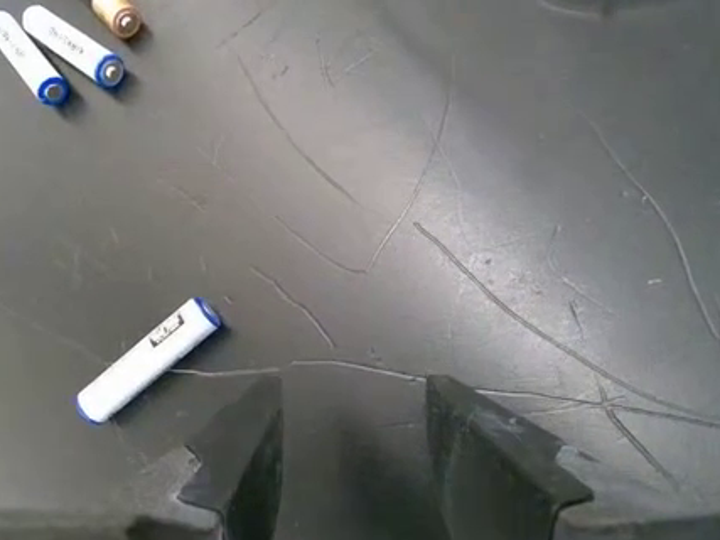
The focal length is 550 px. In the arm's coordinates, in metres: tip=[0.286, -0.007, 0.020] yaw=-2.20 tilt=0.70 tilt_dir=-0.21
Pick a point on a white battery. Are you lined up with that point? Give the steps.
White battery: pixel (150, 358)
Going straight down, the gripper lands at: (372, 411)
Error right in the image: about -0.054 m
Error up in the image: about 0.014 m
Image right, in the arm's axes = (cos(yaw), sin(yaw)) = (cos(-2.20), sin(-2.20)) = (-0.589, -0.808)
Image up, in the arm's axes = (-sin(yaw), cos(yaw)) = (0.808, -0.589)
Move = error right * image right + error up * image up = -0.054 * (-0.589, -0.808) + 0.014 * (0.808, -0.589) = (0.043, 0.035) m
Goal = tip + move = (0.286, -0.007) + (0.043, 0.035) = (0.329, 0.028) m
Length of the move = sqrt(0.043^2 + 0.035^2) = 0.055 m
Lined up (within 0.02 m)? 0.055 >= 0.02, so no
